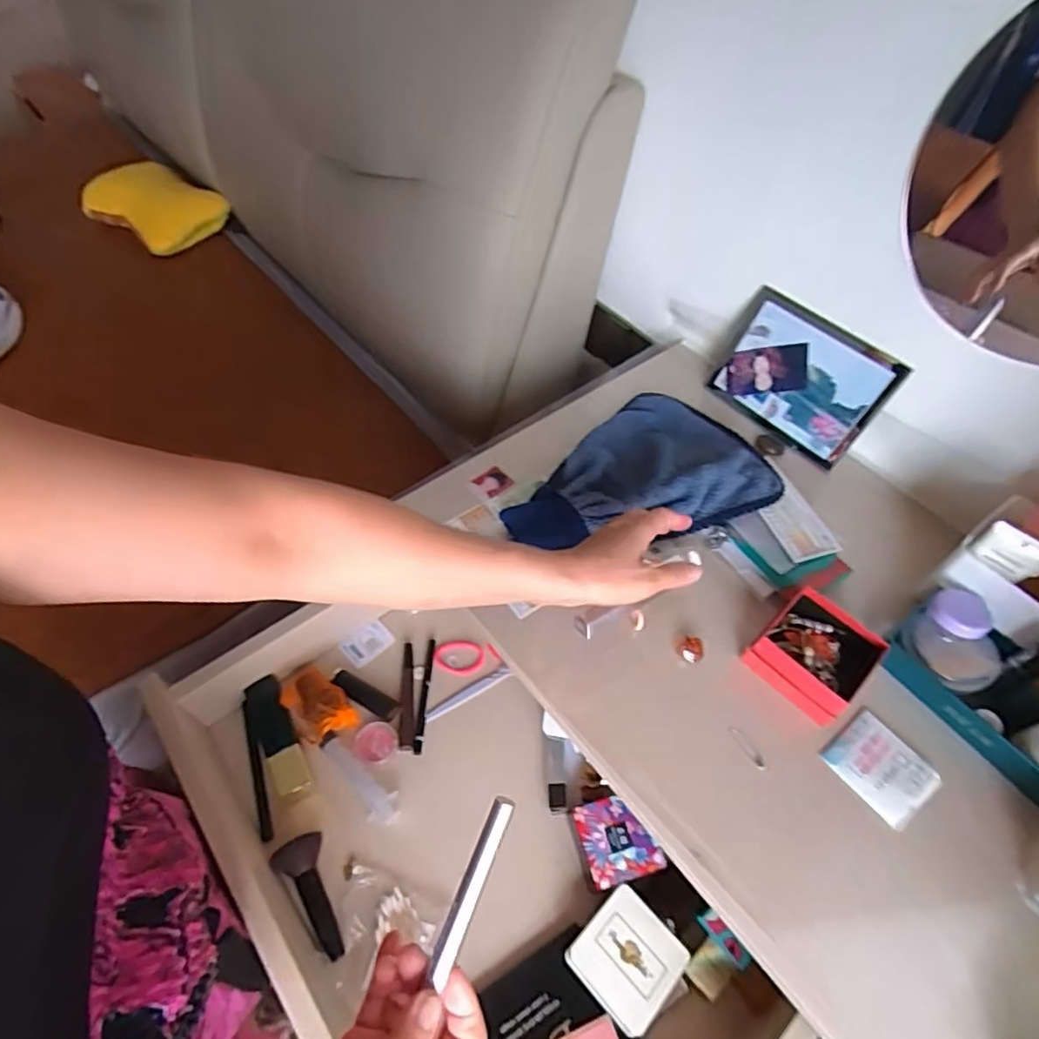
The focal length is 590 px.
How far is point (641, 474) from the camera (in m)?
0.643
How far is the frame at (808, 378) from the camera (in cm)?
71.9
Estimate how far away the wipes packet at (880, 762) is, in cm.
50.7
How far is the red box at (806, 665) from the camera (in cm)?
54.2
